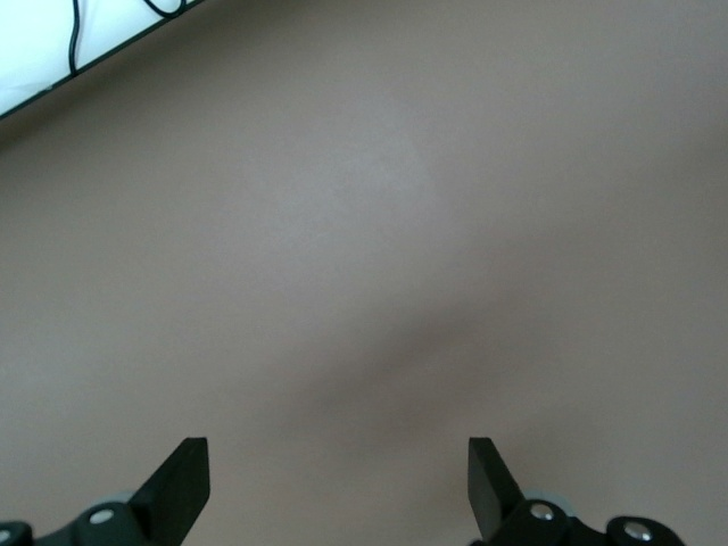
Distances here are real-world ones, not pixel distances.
Between the point at (685,46) and the point at (341,192), the distance is 430 millimeters.
Between the point at (476,118) and the point at (289,346), the distance is 347 millimeters.
Judging by eye, the point at (118,444) is 543 millimeters from the camera.
From the viewpoint of this photo, the point at (289,346) is 533 millimeters away.
